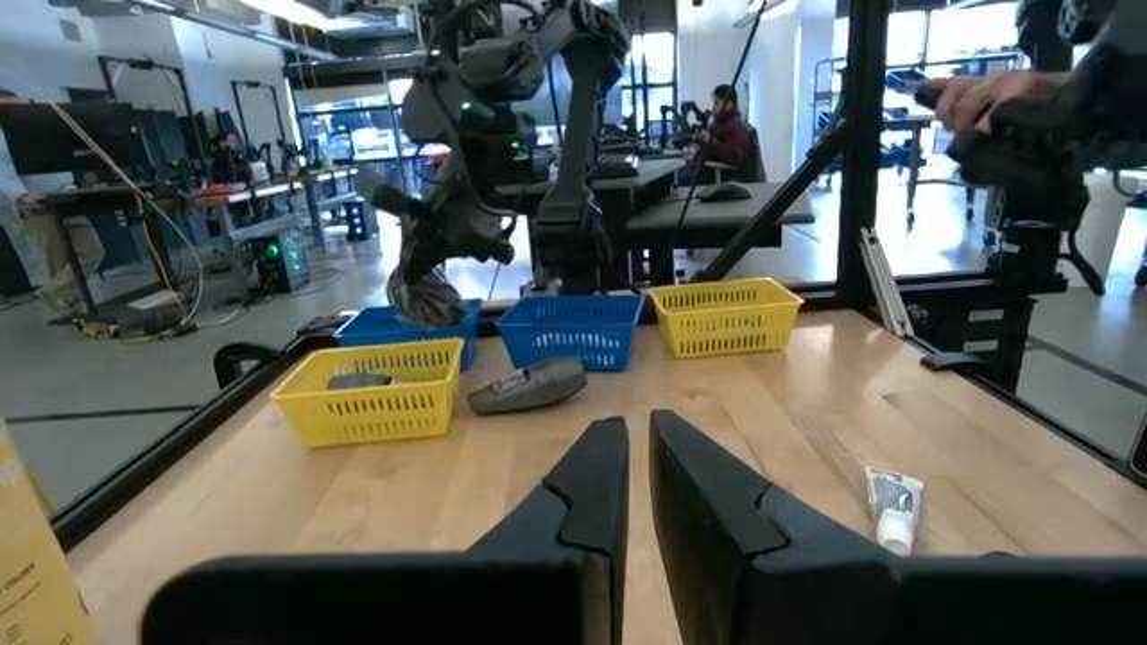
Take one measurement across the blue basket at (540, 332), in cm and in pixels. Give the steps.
True size ≈ 14.3 cm
Edges: (500, 333), (633, 333)
Size in the image = 633 - 500 = 133 px
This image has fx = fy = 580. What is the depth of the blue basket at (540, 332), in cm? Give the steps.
Depth = focal length · true size / size in the image = 580 · 14.3 / 133 = 62.4 cm
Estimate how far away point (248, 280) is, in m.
3.60
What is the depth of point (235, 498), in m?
0.45
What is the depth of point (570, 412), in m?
0.54
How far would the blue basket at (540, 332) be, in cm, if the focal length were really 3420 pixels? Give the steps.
Depth = focal length · true size / size in the image = 3420 · 14.3 / 133 = 367.7 cm
